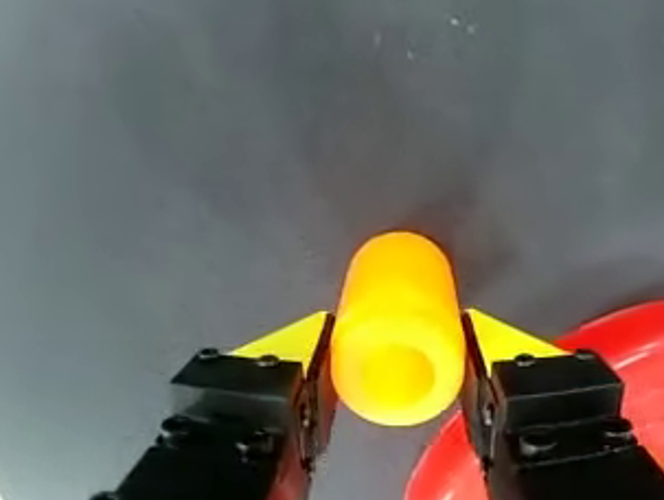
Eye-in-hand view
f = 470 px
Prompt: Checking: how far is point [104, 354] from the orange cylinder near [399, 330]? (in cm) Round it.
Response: The estimated distance from the orange cylinder near [399, 330] to point [104, 354] is 13 centimeters.

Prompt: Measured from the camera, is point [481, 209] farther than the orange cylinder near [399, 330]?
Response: Yes.

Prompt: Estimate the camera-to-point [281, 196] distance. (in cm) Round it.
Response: The camera is separated from point [281, 196] by 13 centimeters.

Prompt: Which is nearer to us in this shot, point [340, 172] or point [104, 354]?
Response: Of point [340, 172] and point [104, 354], the camera is closer to point [340, 172].

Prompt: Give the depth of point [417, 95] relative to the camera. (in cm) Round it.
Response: Point [417, 95] has a depth from the camera of 12 centimeters.

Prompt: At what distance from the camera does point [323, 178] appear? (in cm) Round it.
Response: Relative to the camera, point [323, 178] sits at a depth of 13 centimeters.

